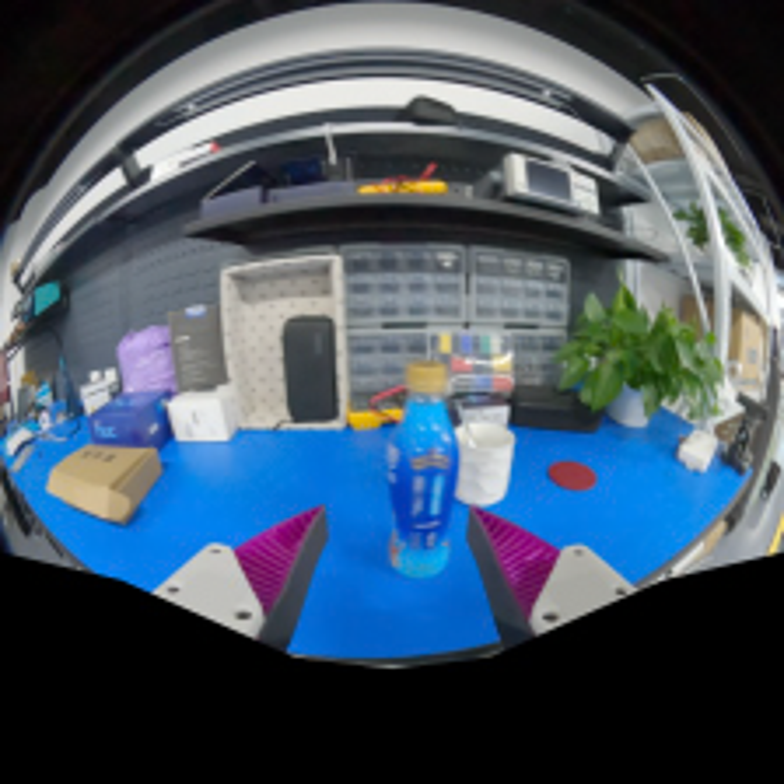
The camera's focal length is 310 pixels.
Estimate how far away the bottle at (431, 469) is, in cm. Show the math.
Real size ≈ 5.4 cm
Opposite edges: (390, 469), (456, 469)
Apparent size = 456 - 390 = 66 px
Depth = focal length × real size / apparent size = 310 × 5.4 / 66 = 25.4 cm
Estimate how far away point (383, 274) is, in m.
0.630
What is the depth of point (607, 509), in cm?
33.8
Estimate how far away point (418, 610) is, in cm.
23.8
